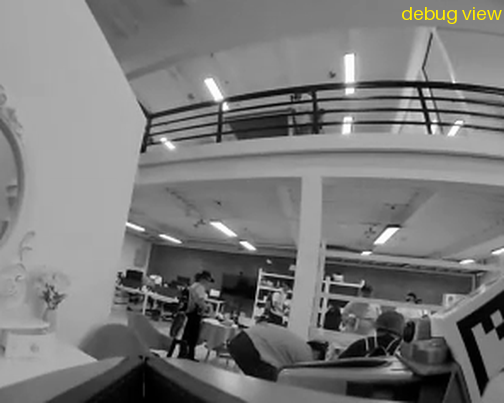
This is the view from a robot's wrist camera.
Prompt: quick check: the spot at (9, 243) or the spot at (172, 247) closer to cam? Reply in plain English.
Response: Of the spot at (9, 243) and the spot at (172, 247), the lower depth value goes to the spot at (9, 243).

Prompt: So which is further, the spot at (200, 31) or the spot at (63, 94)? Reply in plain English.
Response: Measured from the camera, the farther of the spot at (200, 31) and the spot at (63, 94) is the spot at (200, 31).

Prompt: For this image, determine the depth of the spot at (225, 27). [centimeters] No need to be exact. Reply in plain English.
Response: Seen from the camera, the spot at (225, 27) lies at a depth of 419 cm.

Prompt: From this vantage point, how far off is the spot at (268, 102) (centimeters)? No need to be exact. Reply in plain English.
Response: From the viewpoint of this photo, the spot at (268, 102) is 432 cm away.

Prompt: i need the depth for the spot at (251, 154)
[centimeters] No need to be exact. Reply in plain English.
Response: The distance from the camera to the spot at (251, 154) is 350 cm.

